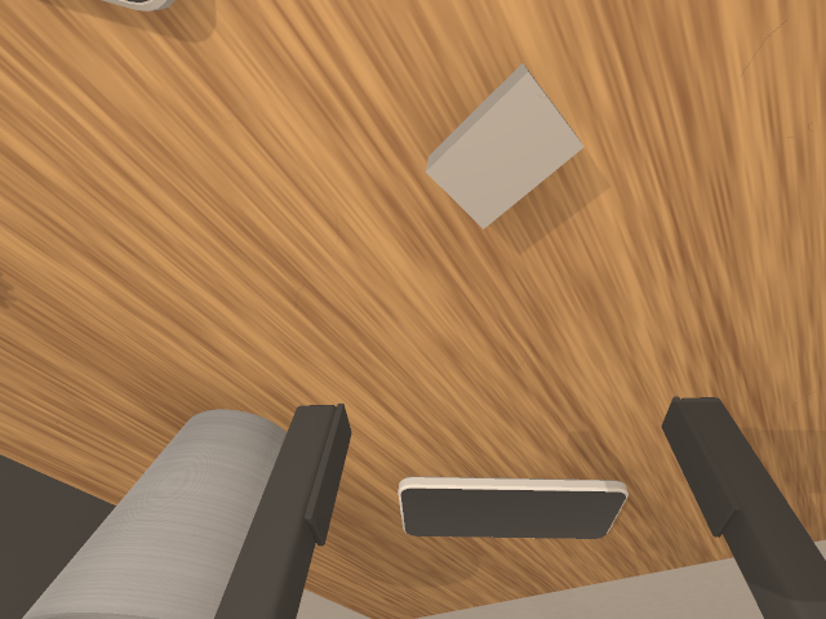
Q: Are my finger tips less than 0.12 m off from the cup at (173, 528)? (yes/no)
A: No
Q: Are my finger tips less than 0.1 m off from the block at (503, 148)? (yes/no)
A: Yes
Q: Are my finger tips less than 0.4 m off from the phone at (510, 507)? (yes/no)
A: Yes
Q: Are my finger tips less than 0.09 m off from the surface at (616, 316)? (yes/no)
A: No
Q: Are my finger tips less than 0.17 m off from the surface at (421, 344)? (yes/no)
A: Yes
